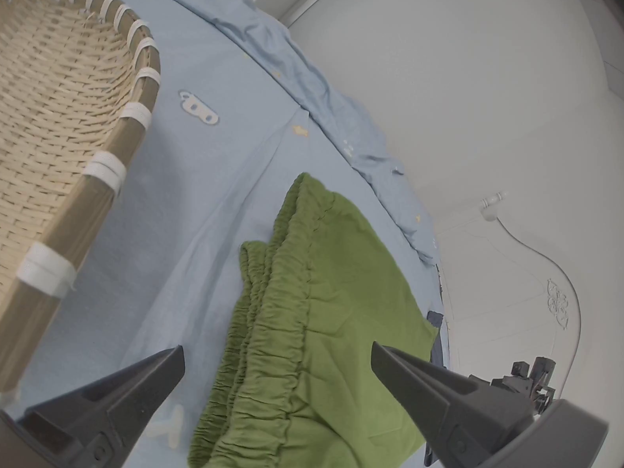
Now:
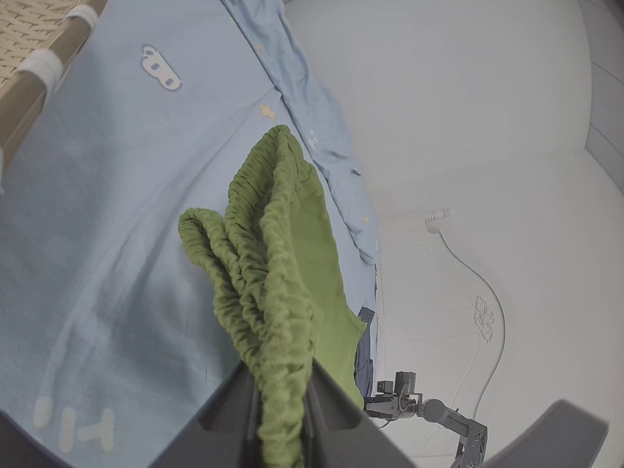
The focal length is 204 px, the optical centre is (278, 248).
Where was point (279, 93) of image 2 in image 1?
[306, 111]
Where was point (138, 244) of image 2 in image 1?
[205, 252]
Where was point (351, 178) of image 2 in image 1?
[394, 178]
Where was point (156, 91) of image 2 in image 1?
[200, 127]
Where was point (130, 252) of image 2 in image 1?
[199, 260]
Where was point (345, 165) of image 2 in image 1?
[385, 166]
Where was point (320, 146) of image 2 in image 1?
[356, 153]
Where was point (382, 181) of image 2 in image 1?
[428, 178]
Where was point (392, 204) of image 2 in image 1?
[442, 199]
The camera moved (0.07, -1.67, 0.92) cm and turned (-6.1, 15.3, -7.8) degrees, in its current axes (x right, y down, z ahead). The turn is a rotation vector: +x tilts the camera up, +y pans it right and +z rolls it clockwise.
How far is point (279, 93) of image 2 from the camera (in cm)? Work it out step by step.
Same point in image 1: (306, 111)
Lens distortion: too large to triangulate
Depth by eye ≈ 35.2 cm
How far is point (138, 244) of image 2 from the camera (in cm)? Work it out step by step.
Same point in image 1: (205, 252)
Lens distortion: too large to triangulate
Depth by eye ≈ 10.5 cm
